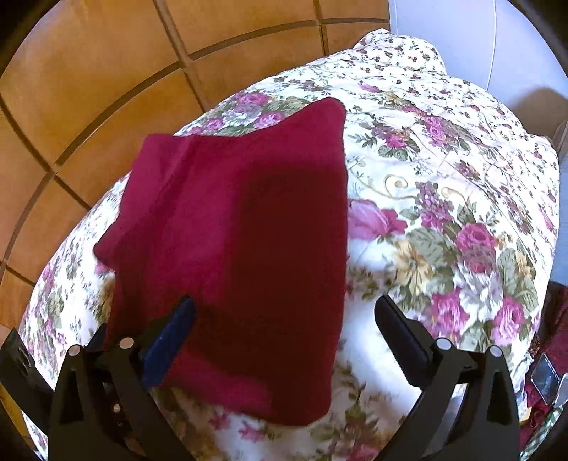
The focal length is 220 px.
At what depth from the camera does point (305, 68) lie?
1.378 feet

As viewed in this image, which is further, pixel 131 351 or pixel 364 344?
pixel 364 344

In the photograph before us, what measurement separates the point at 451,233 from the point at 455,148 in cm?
16.5

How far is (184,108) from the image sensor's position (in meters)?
0.40

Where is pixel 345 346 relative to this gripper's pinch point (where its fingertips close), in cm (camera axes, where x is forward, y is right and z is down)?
(2.4, 4.6, 4.7)

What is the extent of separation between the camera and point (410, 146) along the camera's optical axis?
252 millimetres

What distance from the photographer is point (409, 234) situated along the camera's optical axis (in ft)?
0.62

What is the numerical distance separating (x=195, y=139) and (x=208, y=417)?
0.899 ft

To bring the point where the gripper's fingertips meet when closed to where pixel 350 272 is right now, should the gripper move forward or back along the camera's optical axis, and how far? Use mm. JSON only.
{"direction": "forward", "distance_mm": 54}

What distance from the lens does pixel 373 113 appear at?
1.003ft

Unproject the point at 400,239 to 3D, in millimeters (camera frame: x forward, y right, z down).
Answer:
(190, 109, 0)

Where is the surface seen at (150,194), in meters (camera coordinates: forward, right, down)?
(0.178, -0.126, -0.042)

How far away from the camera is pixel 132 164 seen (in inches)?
15.71

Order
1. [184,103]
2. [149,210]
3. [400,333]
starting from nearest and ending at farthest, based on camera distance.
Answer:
[400,333] → [149,210] → [184,103]

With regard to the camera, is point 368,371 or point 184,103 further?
point 184,103

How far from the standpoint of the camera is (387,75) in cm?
39.0

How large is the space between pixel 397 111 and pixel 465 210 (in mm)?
220

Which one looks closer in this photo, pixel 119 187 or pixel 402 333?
pixel 402 333

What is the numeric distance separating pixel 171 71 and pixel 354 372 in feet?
1.85

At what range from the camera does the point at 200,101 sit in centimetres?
40.9

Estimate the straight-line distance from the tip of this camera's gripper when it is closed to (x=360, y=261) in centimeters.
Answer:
8.8

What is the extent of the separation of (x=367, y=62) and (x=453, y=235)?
0.54 m

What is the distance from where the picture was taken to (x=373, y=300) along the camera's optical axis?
16.7 cm

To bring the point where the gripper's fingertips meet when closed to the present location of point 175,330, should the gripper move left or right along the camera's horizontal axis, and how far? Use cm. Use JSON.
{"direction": "left", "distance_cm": 5.0}

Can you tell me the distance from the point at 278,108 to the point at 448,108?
13.72 inches

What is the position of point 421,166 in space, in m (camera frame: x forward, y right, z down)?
(0.232, 0.173, -0.093)

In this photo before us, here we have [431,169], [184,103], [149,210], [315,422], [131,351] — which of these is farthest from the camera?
[184,103]
